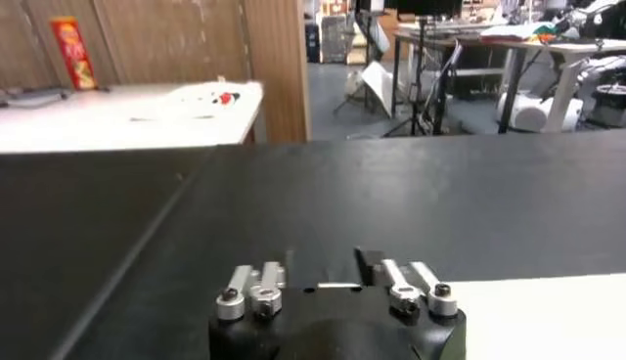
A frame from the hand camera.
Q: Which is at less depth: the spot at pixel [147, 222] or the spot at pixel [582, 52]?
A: spot at pixel [147, 222]
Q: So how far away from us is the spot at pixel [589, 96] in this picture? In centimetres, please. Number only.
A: 274.5
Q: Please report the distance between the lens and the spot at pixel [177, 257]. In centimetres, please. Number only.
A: 30.3
